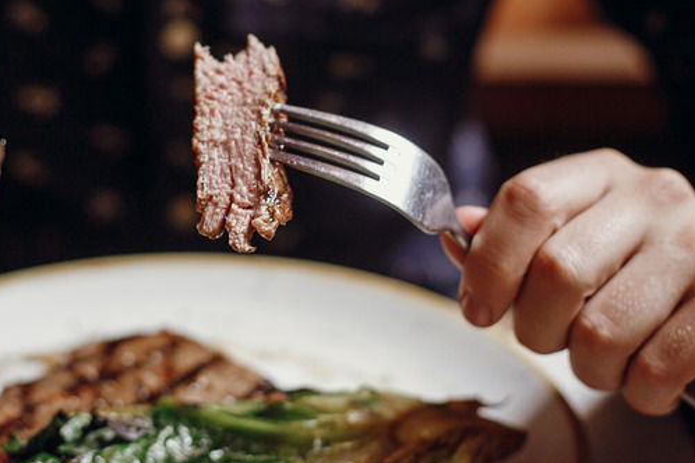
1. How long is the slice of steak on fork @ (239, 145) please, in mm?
~65 millimeters.
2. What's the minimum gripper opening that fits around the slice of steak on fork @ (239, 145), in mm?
~23 millimeters.
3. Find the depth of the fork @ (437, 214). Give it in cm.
~30.1 centimeters.
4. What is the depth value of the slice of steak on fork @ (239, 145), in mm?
~299 millimeters.
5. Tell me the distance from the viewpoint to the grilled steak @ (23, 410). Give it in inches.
~13.6 inches.
